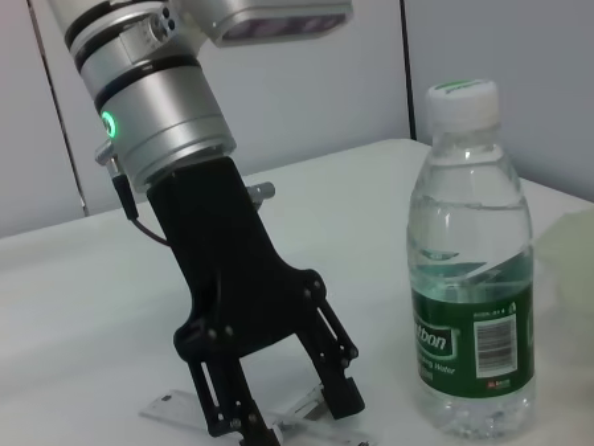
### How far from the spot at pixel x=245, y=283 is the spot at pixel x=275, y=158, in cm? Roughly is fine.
58 cm.

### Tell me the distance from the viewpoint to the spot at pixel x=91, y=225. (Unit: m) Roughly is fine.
0.82 m.

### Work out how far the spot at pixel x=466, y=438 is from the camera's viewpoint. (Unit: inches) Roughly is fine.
16 in.

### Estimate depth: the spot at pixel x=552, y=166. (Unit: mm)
754 mm.

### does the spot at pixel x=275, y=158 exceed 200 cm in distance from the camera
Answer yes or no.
No.

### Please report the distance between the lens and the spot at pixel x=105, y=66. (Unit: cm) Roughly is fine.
36 cm.

